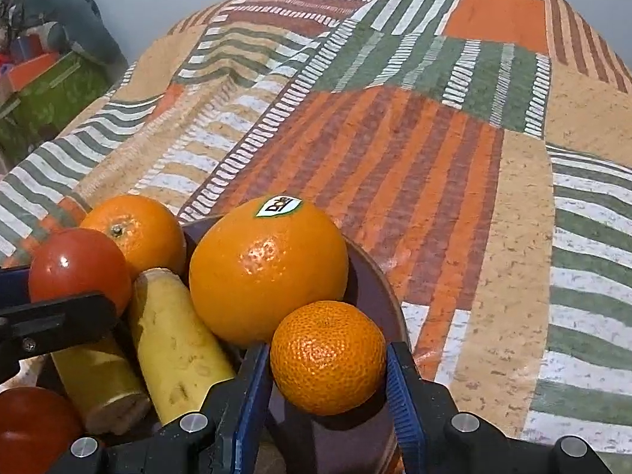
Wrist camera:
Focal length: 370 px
Would a person carrying the orange located at (327, 352) over to the patchwork cloth located at (463, 124) have to move it toward the right or the left side of the photo?
[A] right
[B] left
-> A
Which way, closer to the camera or farther from it, must the orange located at (327, 352) be carried to arrive at the patchwork cloth located at (463, 124)?
[A] closer
[B] farther
-> B
Is the orange located at (327, 352) too wide relative to a 8.3 cm gripper opening?
[A] No
[B] Yes
-> A
On screen, must the orange located at (327, 352) move down or up to reach the patchwork cloth located at (463, 124)?
[A] up
[B] down
-> A
